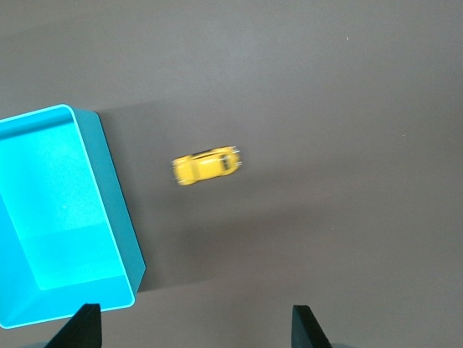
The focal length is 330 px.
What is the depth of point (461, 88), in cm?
50.3
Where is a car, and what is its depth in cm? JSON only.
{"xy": [206, 166], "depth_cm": 52.5}
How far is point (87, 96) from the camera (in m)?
0.539
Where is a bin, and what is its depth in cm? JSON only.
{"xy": [109, 194], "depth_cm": 51.3}
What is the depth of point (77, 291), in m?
0.597
